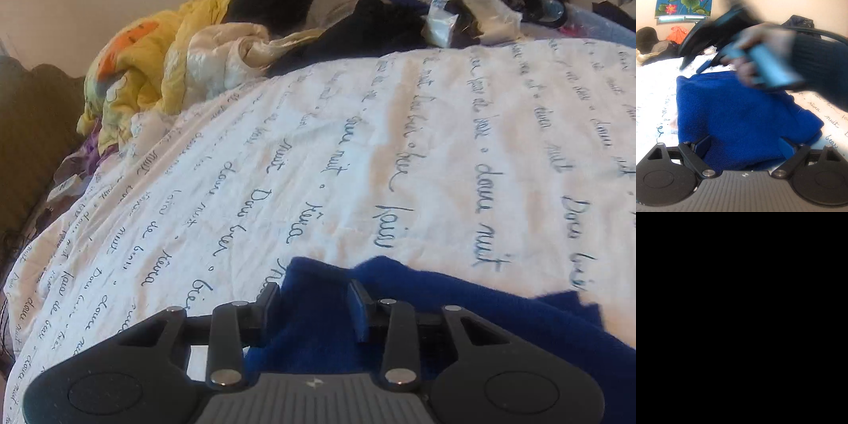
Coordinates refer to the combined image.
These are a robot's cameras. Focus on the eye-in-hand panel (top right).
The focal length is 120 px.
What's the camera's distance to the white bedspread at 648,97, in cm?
22.3 cm.
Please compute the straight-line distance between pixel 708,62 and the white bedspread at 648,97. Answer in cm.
16.5 cm.
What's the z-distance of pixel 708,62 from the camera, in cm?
24.2 cm.
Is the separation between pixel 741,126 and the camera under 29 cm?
Yes.
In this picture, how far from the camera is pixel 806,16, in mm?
1412 mm.
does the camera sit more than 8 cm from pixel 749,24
Yes.
